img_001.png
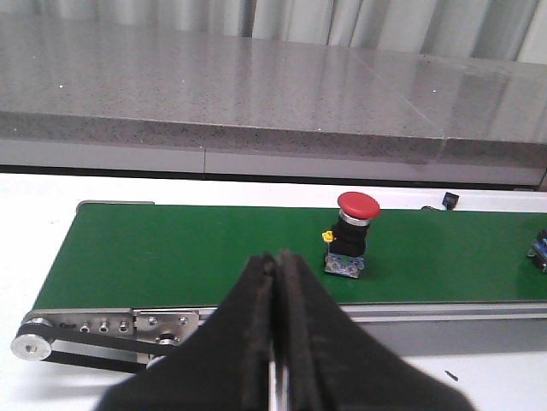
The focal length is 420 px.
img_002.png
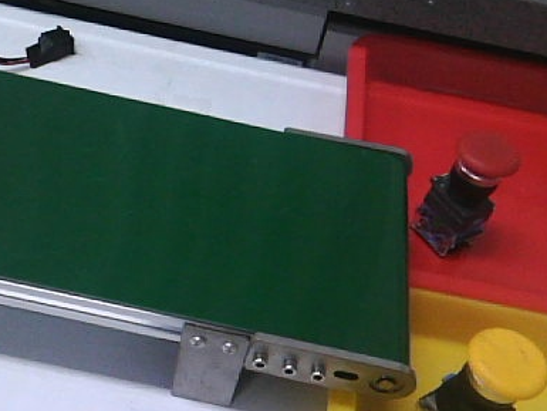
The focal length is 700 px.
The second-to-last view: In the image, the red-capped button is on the right.
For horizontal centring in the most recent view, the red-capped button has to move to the left.
